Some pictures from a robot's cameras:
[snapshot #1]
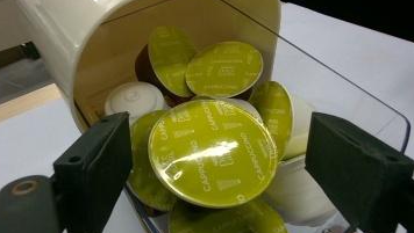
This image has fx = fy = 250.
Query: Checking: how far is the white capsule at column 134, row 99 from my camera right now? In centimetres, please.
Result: I'd estimate 15.4 centimetres.
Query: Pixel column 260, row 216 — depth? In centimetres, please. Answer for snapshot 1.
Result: The depth is 12.0 centimetres.
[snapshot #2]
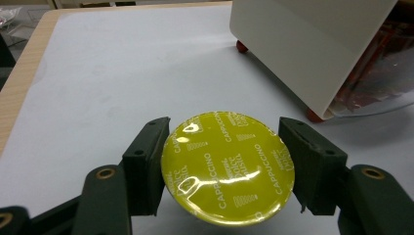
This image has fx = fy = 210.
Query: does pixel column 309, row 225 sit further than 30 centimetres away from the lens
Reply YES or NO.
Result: NO.
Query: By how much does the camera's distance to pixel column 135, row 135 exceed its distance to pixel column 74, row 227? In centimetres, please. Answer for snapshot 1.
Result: Estimated 4.6 centimetres.
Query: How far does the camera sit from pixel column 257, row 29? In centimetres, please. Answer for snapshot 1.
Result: It's roughly 16.8 centimetres from the lens.
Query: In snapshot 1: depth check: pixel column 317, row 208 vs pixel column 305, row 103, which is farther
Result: It's pixel column 305, row 103.
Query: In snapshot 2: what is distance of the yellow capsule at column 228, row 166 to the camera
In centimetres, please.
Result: Roughly 7.1 centimetres.
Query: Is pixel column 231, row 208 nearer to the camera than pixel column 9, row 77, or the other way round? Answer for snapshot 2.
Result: Pixel column 231, row 208 is closer to the camera.
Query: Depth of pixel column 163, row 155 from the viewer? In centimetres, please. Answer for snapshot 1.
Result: 10.1 centimetres from the camera.
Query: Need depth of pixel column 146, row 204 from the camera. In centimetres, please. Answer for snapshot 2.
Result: Close to 7.0 centimetres.
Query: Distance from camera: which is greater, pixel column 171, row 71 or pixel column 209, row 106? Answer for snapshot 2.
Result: The more distant is pixel column 171, row 71.
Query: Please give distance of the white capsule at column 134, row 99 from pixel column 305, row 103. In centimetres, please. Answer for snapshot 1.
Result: approx 10.2 centimetres
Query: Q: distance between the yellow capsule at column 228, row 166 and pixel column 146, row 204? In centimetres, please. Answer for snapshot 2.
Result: It comes to 3.0 centimetres.
